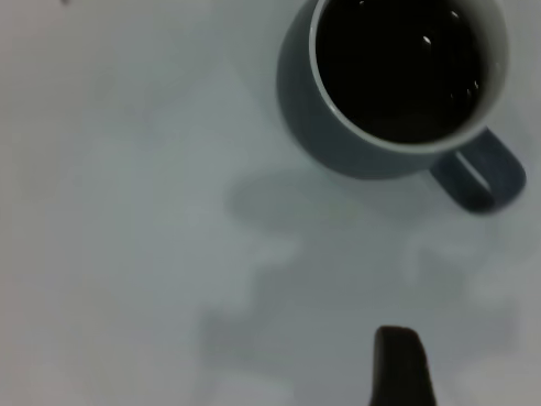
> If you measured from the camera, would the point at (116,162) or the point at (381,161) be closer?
the point at (381,161)
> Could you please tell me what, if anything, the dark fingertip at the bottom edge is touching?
It does not appear to be touching or holding any object.
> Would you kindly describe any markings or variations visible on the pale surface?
The pale surface shows soft, blurry grey shadows across it.
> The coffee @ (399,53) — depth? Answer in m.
0.33m
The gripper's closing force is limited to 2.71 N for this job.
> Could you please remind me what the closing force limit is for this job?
The closing force limit is 2.71 N.
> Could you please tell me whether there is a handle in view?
Yes, there is a handle in view.
